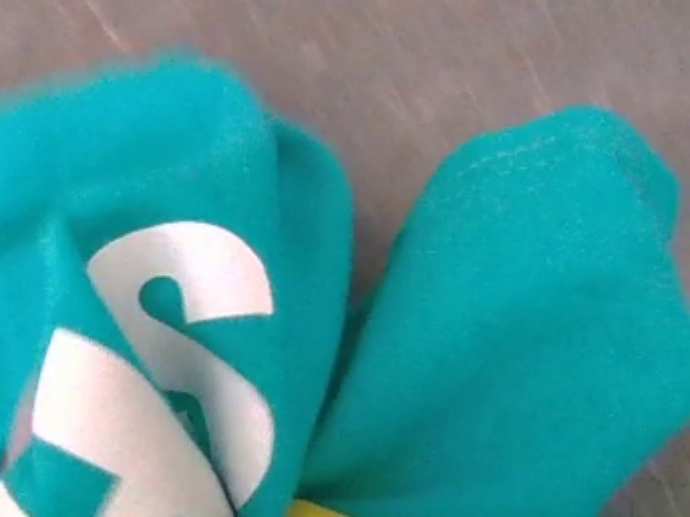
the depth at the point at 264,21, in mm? 240
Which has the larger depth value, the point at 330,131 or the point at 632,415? point at 330,131
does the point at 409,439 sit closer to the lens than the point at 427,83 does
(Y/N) Y
